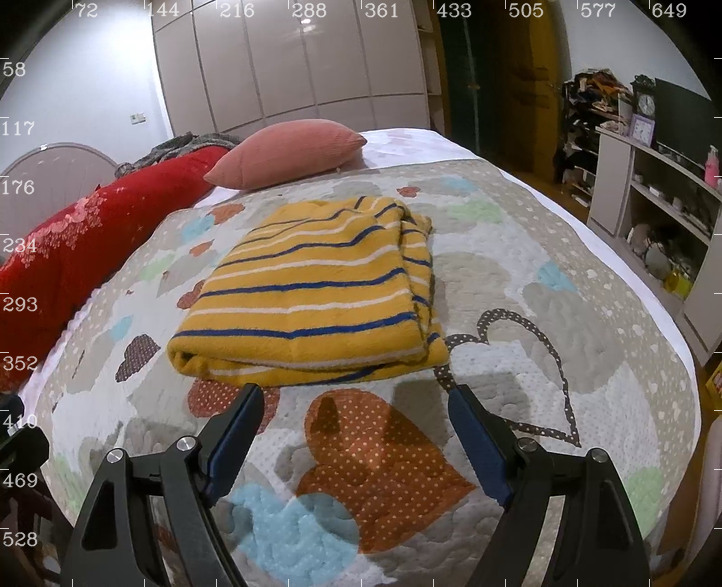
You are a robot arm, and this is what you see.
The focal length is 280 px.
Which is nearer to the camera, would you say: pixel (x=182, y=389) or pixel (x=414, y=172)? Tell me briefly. That's pixel (x=182, y=389).
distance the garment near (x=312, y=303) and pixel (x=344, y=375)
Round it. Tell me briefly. Roughly 5cm.
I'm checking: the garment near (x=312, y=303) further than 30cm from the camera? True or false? False.
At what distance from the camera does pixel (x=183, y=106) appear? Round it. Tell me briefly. It's roughly 152cm from the lens.
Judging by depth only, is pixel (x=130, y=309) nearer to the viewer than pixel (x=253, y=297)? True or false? False.
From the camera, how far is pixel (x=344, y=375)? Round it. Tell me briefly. Somewhere near 19cm.
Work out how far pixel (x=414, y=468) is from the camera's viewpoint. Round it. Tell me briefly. 14cm, roughly.
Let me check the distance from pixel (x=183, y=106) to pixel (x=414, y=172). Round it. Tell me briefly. 236cm or so.
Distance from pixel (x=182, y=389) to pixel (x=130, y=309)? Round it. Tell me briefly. Estimated: 25cm.
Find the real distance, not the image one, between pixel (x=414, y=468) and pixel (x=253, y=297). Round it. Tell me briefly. I get 16cm.
